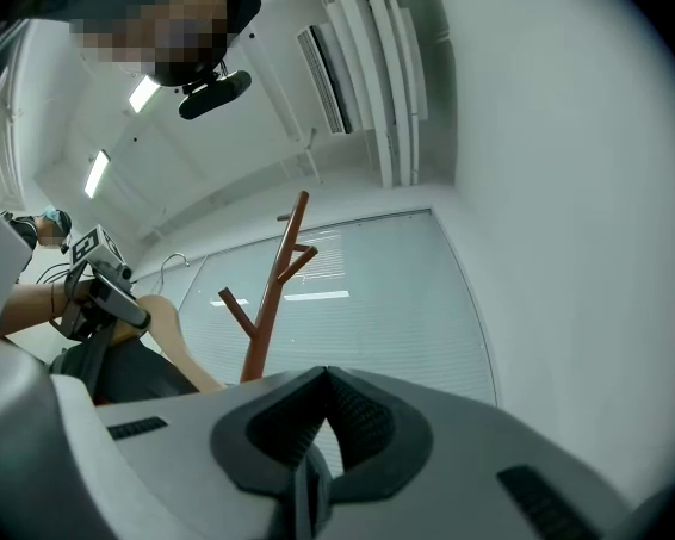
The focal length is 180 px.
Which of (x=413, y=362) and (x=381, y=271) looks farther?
(x=381, y=271)

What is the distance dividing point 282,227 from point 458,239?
54.19 inches

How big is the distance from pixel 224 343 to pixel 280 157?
192.2 centimetres

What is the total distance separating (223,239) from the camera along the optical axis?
173.6cm

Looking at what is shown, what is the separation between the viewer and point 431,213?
123.9 centimetres

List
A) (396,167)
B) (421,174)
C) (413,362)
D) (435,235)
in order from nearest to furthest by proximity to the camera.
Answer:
(413,362) < (435,235) < (396,167) < (421,174)

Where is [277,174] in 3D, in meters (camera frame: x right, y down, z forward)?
(-0.701, -1.143, 1.943)

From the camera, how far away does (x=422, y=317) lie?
2.682ft

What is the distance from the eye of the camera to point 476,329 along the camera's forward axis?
2.327 ft

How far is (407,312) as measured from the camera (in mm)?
851

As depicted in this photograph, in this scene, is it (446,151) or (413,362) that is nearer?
(413,362)

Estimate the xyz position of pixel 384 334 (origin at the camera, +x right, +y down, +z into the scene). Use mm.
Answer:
(225, 303, 811)

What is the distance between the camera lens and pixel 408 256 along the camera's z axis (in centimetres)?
105.6

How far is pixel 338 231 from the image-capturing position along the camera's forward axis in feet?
4.380

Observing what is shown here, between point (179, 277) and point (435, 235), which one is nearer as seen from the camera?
point (435, 235)

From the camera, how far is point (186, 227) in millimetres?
2416

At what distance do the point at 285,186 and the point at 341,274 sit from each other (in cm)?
161.7

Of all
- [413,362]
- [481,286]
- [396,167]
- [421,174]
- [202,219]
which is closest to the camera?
[413,362]

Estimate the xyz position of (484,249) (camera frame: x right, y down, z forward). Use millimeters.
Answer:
(892, -130, 931)

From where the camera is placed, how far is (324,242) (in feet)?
4.259

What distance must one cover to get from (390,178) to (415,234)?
1.887 ft

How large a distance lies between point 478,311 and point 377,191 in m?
1.244

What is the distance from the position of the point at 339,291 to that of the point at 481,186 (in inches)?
44.14
